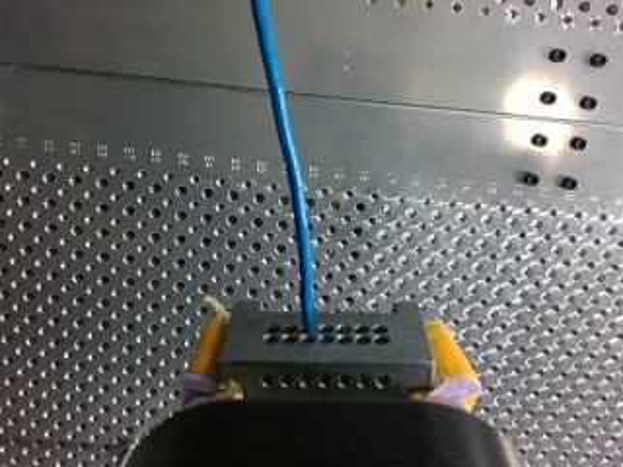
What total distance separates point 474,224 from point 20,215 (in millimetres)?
354

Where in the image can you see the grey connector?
(324, 353)

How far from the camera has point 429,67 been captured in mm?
427

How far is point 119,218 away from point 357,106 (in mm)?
204

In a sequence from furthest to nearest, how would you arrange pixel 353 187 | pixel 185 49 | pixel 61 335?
pixel 61 335
pixel 353 187
pixel 185 49

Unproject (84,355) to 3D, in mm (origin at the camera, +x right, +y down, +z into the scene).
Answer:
(-191, 103, 495)

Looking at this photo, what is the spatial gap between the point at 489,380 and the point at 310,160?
245 mm

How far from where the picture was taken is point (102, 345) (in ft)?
1.623

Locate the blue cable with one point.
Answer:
(296,178)

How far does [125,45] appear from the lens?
425 millimetres

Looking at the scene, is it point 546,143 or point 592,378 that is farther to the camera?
point 592,378

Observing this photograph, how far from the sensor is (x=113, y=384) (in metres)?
0.503

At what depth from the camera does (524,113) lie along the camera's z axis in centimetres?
43.7

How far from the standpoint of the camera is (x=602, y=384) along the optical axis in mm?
501

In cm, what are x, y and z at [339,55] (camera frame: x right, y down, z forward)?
(2.0, -12.8, 42.6)

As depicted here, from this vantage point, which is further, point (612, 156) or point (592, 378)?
point (592, 378)

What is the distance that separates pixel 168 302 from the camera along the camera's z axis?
481mm

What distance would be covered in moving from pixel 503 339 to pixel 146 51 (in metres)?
0.360

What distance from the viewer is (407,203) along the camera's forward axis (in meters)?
0.456
